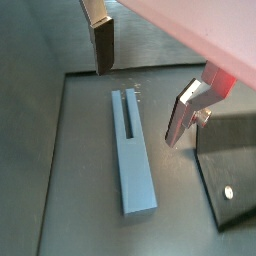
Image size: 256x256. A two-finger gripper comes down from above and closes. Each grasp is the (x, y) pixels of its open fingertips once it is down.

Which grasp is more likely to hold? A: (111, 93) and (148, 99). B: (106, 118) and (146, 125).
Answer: B

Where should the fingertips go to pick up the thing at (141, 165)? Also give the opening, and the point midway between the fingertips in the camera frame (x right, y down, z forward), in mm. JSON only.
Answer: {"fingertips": [[109, 147], [150, 141]], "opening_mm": 62, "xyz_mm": [7, 17, 233]}

